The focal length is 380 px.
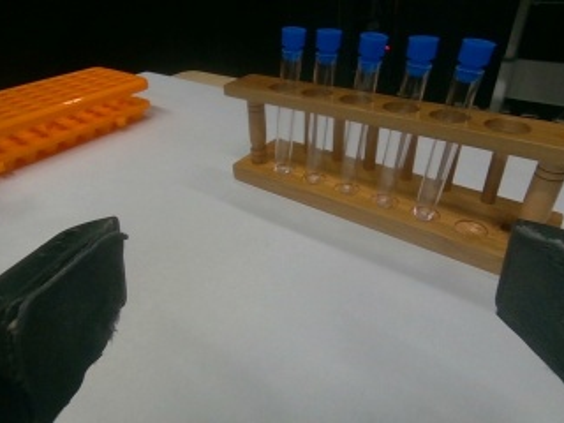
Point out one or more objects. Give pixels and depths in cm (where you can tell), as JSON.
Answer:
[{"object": "wooden rack", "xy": [427, 140]}, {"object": "orange rack", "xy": [20, 120], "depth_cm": 36.4}]

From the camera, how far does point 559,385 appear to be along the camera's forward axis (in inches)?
7.03

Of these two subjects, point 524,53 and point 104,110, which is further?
point 524,53

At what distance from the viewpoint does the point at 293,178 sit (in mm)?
313

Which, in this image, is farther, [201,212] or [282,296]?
[201,212]

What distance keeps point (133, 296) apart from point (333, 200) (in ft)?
0.51

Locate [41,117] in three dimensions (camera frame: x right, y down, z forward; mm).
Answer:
(-242, -95, 376)

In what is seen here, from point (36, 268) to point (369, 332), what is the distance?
0.18 metres

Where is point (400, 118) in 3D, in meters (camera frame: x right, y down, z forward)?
(0.070, -0.055, 0.228)

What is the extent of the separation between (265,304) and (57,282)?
6.72 inches

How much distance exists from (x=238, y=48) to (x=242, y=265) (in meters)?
1.54

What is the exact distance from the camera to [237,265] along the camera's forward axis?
0.830 feet

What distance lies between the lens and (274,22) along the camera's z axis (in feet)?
4.97

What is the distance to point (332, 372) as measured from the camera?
0.19 meters

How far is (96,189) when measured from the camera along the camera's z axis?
1.124 feet

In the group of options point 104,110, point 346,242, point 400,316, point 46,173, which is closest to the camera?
point 400,316

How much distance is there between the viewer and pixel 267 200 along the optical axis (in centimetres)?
31.7

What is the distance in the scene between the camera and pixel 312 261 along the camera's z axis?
0.831ft
